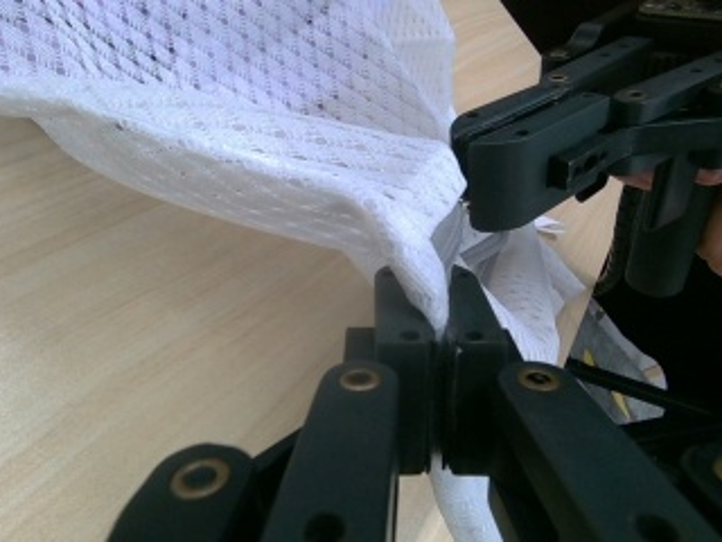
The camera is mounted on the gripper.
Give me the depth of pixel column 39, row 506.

It's roughly 0.124 m from the lens.

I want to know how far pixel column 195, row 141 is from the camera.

That's 0.098 m.

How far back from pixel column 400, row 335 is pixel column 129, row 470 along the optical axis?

Something like 0.059 m.

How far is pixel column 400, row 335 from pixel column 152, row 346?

Estimated: 0.105 m.

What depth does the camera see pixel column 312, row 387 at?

Roughly 0.184 m.

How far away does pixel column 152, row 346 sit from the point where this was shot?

Estimated at 0.156 m.

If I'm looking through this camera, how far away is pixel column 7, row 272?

Somewhere near 0.140 m.

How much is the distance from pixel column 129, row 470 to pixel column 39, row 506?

It's about 0.022 m.

